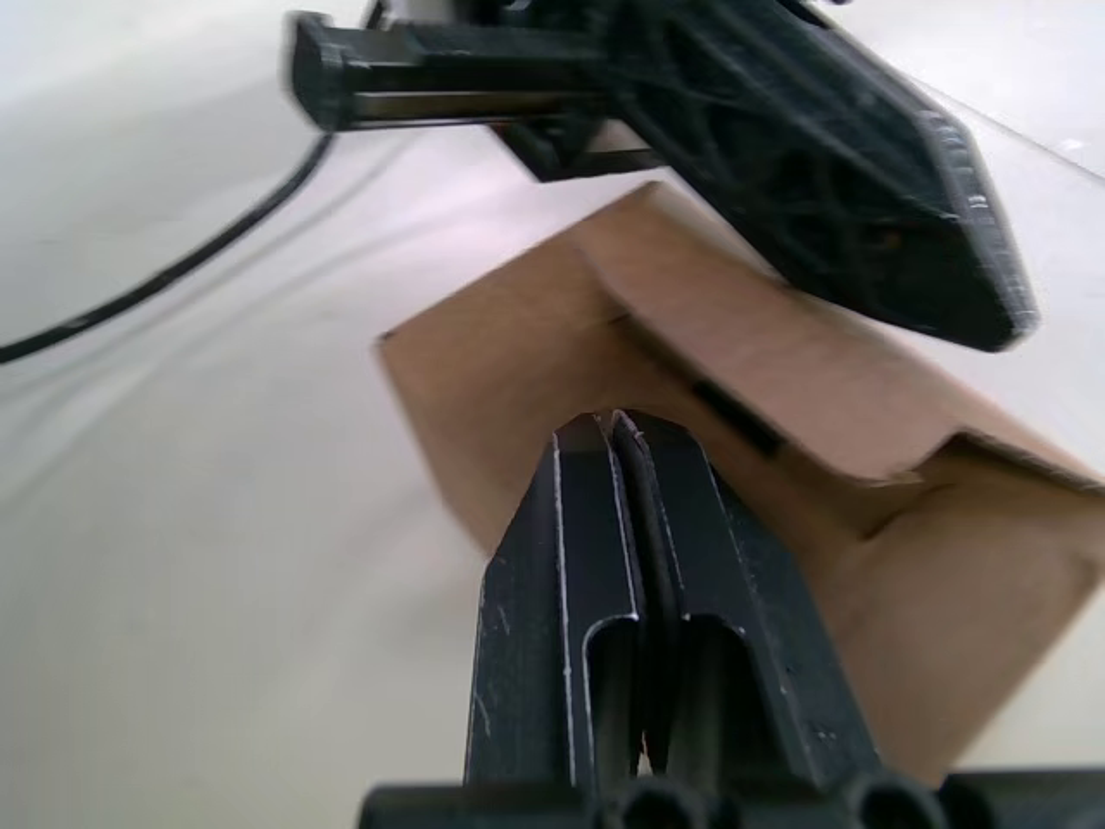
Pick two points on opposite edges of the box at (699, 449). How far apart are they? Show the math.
Physical size ≈ 10.0 cm
Endpoints: (462, 290), (1028, 671)
Apparent size = √((1028 − 462)² + (671 − 290)²) = 682 px
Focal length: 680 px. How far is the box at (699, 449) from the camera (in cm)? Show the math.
Distance from the camera = focal length × physical size / apparent size = 680 × 10.0 / 682 = 10.0 cm
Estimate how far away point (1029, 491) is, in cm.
9.1
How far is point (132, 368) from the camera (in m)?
0.182
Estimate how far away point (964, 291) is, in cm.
8.9
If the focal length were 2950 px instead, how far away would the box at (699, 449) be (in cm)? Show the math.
Distance from the camera = focal length × physical size / apparent size = 2950 × 10.0 / 682 = 43.3 cm
